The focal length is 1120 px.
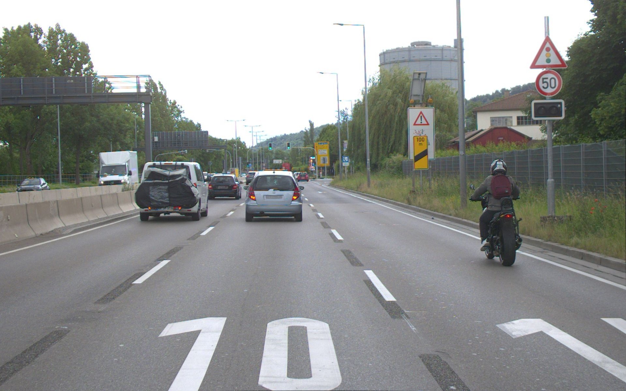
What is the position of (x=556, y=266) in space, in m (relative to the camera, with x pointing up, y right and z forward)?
(-1.20, 3.92, 17.87)

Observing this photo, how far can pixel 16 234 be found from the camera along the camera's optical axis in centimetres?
2389

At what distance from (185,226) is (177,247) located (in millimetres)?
8415

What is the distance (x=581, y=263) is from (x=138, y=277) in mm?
7369

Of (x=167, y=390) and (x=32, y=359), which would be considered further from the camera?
(x=32, y=359)

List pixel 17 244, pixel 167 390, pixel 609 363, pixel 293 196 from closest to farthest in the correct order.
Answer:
pixel 167 390
pixel 609 363
pixel 17 244
pixel 293 196

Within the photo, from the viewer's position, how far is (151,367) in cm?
868

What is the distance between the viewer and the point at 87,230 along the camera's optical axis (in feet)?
95.3

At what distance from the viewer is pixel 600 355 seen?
9.35 m

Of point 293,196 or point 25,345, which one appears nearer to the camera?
point 25,345

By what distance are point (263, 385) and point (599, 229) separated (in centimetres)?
1449

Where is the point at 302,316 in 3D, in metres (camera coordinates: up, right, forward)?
(-1.31, -0.09, 11.72)

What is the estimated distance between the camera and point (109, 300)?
1300 centimetres

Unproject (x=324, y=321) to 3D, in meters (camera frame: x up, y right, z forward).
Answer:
(-1.29, 0.14, 11.18)

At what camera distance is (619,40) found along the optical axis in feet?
149

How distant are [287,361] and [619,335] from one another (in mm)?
3394

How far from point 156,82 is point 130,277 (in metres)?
47.5

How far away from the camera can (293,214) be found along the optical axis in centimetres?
3355

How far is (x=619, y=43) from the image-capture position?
146 feet

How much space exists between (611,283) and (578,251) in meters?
4.59

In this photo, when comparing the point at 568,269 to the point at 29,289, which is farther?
the point at 568,269

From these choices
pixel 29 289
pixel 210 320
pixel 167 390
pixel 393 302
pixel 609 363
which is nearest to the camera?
pixel 167 390

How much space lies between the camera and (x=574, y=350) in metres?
9.60
